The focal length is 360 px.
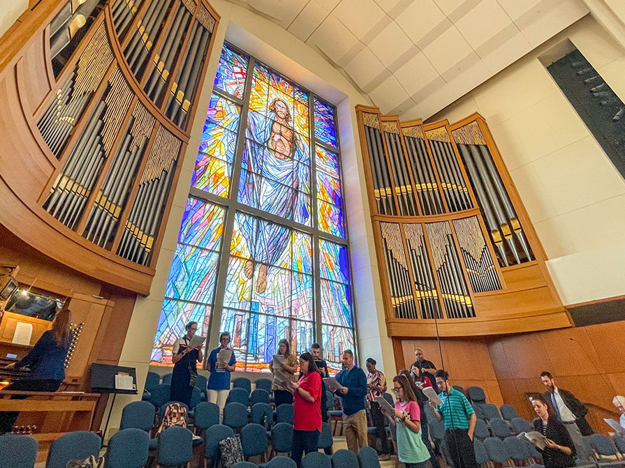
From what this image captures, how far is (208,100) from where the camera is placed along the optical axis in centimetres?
612

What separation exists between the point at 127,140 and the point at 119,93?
1.81 ft

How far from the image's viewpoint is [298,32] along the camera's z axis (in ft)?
31.2

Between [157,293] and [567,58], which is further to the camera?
[567,58]

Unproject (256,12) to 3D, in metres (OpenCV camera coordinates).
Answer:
(-1.38, -5.45, 8.78)

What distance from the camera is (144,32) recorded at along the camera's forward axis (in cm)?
507

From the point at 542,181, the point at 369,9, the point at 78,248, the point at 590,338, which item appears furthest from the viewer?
the point at 369,9

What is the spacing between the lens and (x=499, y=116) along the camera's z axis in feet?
29.3

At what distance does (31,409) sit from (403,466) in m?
3.44

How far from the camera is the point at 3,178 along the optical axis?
245cm

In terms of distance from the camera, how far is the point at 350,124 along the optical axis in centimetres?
920

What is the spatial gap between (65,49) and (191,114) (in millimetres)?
2332

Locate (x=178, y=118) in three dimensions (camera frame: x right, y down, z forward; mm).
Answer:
(-2068, -1774, 5481)

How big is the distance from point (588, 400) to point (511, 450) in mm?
2555

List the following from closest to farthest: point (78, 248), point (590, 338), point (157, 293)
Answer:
point (78, 248)
point (157, 293)
point (590, 338)

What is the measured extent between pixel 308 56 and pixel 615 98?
6.76m

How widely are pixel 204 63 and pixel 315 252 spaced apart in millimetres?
4009

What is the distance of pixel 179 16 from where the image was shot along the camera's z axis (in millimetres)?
6151

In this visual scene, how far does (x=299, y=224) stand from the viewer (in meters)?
7.10

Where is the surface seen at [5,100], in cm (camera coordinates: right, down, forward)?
(-197, -85, 225)

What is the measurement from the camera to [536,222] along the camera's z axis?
730cm

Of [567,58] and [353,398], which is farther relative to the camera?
[567,58]

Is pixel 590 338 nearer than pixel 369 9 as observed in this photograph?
Yes
